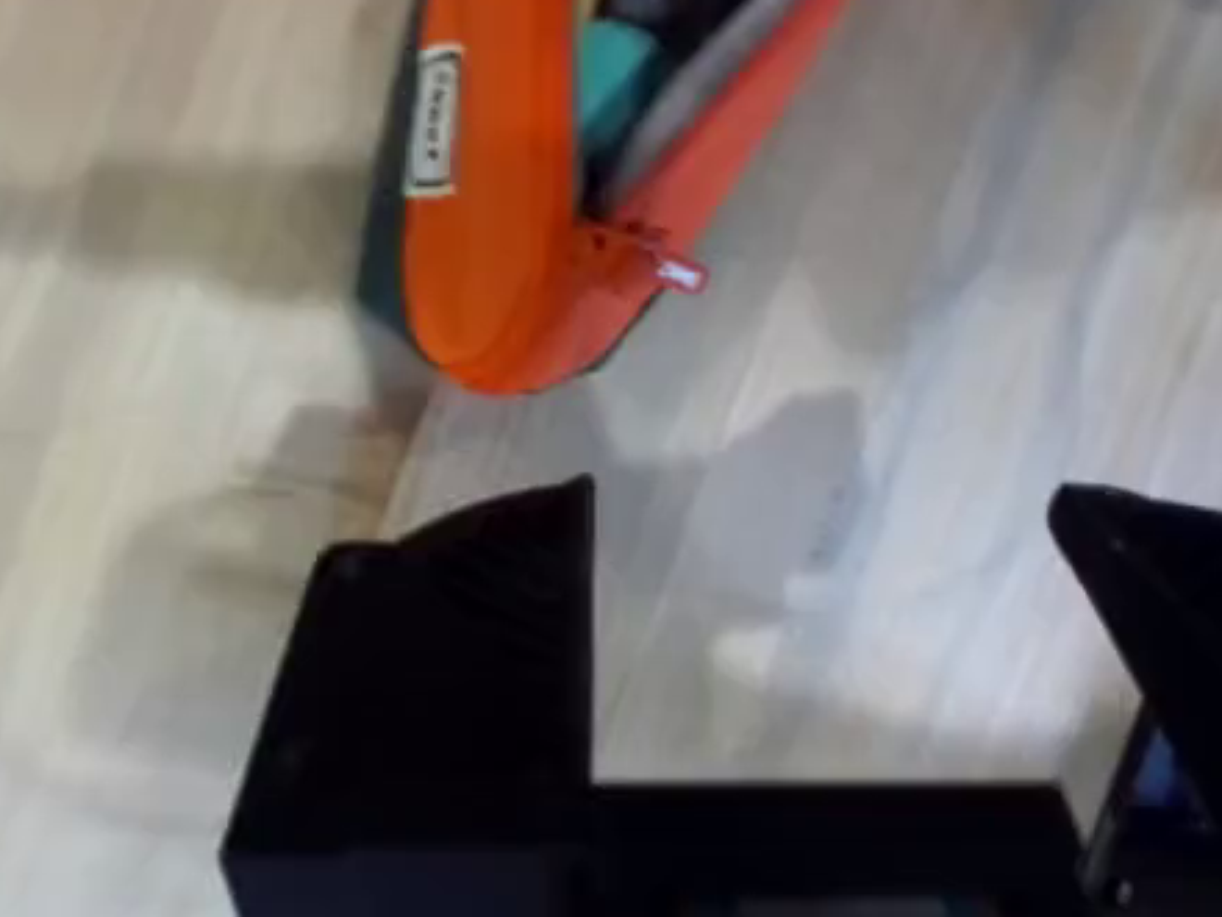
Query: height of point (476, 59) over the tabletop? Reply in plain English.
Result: Its height is 6.1cm.
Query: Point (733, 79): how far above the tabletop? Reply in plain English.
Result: It's 9.5cm up.
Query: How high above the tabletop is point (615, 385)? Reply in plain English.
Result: Its height is 0.0cm.
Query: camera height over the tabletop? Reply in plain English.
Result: The camera is at 30.2cm.
